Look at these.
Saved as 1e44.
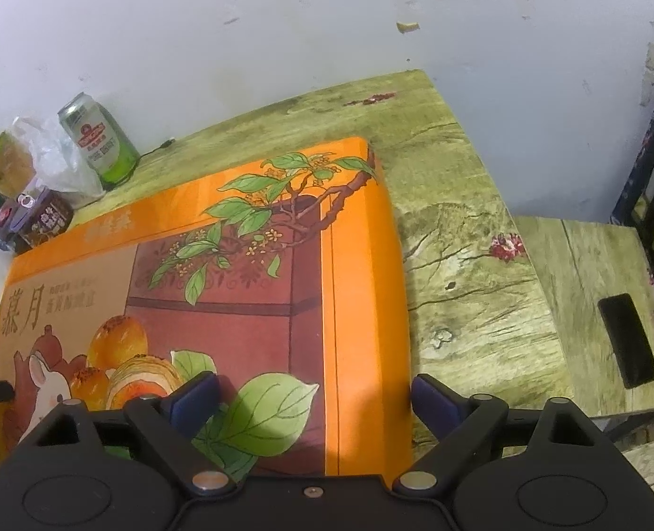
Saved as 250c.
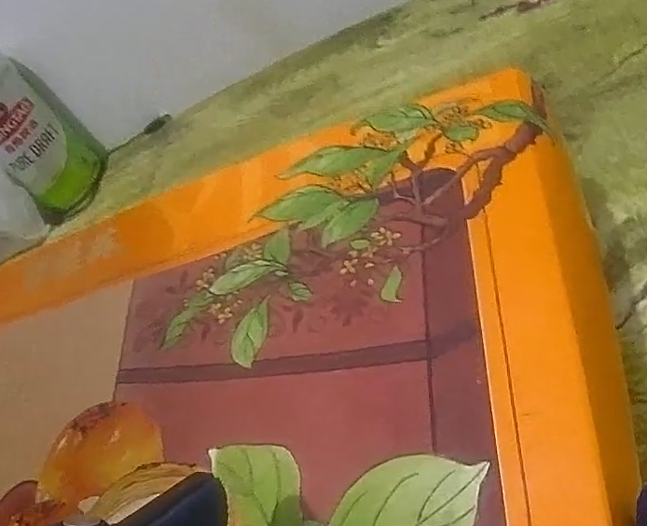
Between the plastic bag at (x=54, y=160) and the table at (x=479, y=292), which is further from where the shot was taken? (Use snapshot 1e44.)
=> the plastic bag
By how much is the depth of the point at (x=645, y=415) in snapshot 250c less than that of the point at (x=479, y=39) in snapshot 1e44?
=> 17.2 centimetres
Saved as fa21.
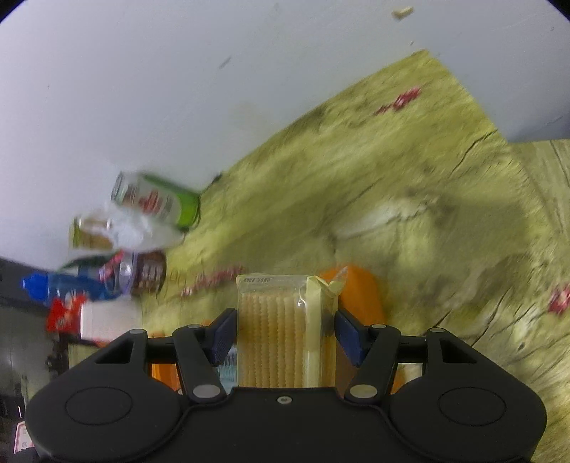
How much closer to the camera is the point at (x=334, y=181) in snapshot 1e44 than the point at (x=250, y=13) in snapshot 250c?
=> 35.5 centimetres
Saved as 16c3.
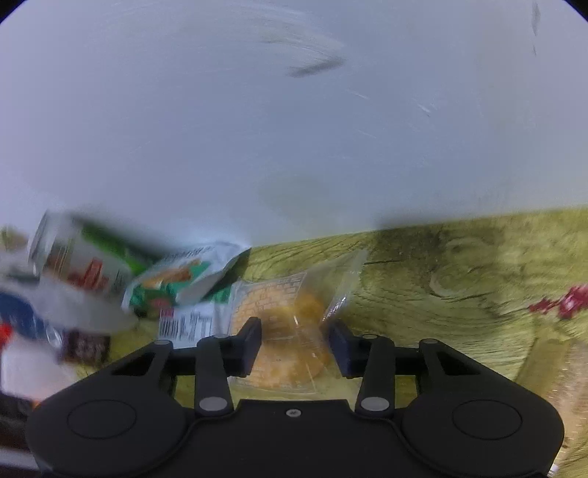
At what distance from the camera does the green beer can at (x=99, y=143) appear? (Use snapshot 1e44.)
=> 44.0 centimetres
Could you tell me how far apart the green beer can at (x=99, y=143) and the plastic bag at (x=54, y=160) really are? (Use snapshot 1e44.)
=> 8.2 centimetres
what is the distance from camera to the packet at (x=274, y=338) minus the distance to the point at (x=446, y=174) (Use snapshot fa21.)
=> -10.0 centimetres
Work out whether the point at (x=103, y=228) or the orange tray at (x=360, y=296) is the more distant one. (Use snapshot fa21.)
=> the point at (x=103, y=228)
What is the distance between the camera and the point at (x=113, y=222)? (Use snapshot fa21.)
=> 41.8 centimetres
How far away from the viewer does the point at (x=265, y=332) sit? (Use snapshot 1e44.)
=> 13.9 centimetres
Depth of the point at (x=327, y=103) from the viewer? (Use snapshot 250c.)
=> 46.4 centimetres
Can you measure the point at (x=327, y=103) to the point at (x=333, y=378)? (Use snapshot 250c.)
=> 32.6 centimetres
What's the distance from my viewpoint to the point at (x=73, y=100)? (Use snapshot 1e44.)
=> 39.3 centimetres
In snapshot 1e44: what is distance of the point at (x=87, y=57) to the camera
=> 37.4 centimetres
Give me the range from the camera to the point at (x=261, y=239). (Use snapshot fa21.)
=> 35.7 centimetres
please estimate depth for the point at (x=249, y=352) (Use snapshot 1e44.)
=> 13.7 centimetres
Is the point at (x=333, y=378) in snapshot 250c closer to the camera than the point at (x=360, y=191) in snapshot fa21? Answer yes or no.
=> yes
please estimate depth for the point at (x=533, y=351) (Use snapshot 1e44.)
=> 17.8 centimetres
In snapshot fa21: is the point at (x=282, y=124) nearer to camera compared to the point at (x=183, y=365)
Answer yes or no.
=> no
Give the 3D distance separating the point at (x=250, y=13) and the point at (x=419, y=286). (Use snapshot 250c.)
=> 41.1 centimetres
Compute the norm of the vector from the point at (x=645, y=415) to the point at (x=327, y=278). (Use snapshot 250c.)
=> 12.2 centimetres
